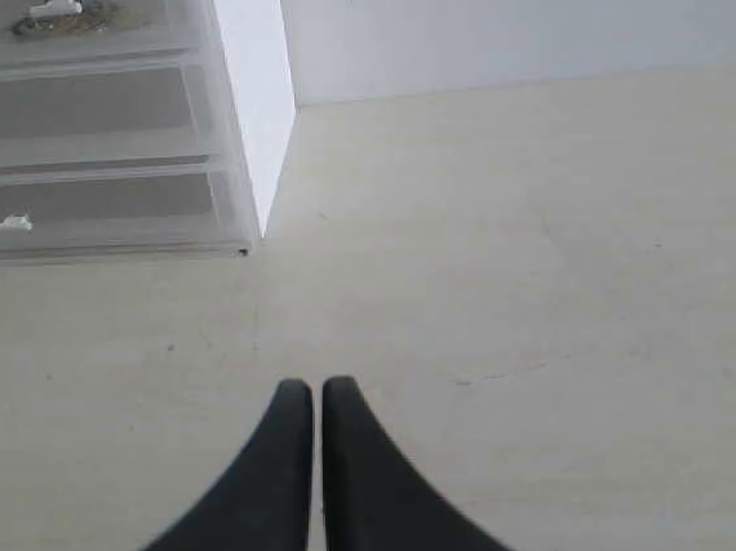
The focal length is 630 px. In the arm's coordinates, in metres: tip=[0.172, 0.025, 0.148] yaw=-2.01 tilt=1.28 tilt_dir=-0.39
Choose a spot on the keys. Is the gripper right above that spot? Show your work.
Keys: pixel (71, 16)
Going straight down, the gripper lands: below the image
Offset right in the image: about -0.156 m
Offset up in the image: about 0.327 m
Image right, in the arm's axes = (cos(yaw), sin(yaw)) = (cos(-2.01), sin(-2.01)) = (-0.425, -0.905)
Image up, in the arm's axes = (-sin(yaw), cos(yaw)) = (0.905, -0.425)
Move = offset right * image right + offset up * image up = -0.156 * (-0.425, -0.905) + 0.327 * (0.905, -0.425) = (0.362, 0.002) m
New position = tip + move = (0.172, 0.025) + (0.362, 0.002) = (0.534, 0.027) m
Length of the move = sqrt(0.362^2 + 0.002^2) = 0.362 m
Lined up (within 0.02 m)? 0.362 >= 0.02, so no
